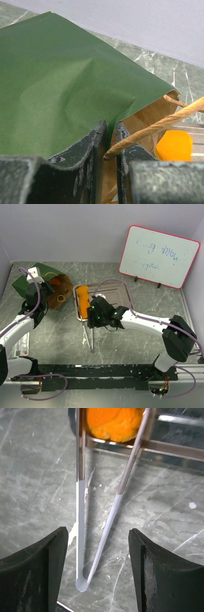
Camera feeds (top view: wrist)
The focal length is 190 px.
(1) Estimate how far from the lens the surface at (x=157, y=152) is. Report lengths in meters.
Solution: approximately 0.338 m
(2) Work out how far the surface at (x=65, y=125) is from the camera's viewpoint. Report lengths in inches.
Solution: approximately 7.4 in
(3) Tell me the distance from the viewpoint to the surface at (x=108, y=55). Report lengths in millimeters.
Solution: approximately 235 mm
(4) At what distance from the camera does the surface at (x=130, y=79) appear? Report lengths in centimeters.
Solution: approximately 20.4 cm
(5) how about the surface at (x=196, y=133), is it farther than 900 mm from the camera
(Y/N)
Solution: N
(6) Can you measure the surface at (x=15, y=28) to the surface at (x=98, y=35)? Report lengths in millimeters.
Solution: approximately 265 mm
